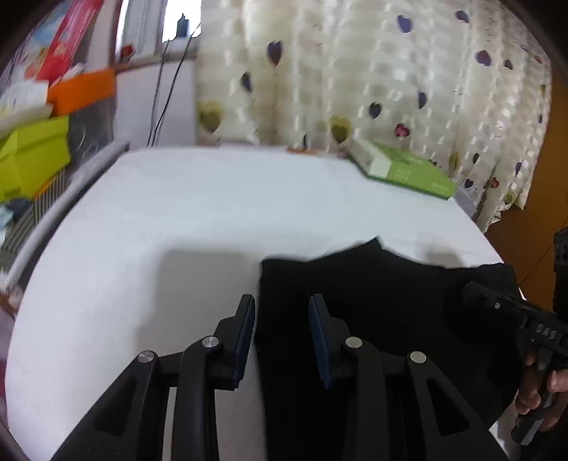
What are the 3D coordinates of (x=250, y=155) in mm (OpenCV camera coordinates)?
(-52, -154, 353)

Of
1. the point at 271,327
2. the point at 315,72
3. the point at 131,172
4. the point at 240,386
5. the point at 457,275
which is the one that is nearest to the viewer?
the point at 240,386

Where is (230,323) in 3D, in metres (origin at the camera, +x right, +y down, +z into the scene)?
(-0.022, 0.035, 0.090)

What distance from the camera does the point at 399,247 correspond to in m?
0.237

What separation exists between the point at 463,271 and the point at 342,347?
0.249 m

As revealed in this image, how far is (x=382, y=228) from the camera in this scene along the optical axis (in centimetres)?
25.9

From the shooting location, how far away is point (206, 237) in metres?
0.202

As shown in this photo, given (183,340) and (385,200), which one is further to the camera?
(385,200)

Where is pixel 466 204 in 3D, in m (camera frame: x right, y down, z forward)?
(0.603, -0.130, 0.507)

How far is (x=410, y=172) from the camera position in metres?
0.345

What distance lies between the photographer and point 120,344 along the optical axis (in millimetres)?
114

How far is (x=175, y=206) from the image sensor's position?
0.228 metres

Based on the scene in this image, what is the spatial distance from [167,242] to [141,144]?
0.455 meters

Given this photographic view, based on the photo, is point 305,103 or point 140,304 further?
point 305,103

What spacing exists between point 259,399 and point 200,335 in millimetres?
59

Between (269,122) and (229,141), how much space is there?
0.334ft

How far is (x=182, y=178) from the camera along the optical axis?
27.2cm

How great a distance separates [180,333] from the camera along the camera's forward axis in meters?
0.133

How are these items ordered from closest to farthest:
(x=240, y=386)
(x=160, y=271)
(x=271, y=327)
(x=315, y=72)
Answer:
(x=240, y=386), (x=271, y=327), (x=160, y=271), (x=315, y=72)

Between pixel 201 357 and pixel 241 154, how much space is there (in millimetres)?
349

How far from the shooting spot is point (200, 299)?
0.156 meters

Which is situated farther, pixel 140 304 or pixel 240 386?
pixel 140 304

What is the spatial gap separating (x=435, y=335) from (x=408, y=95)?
54.3cm
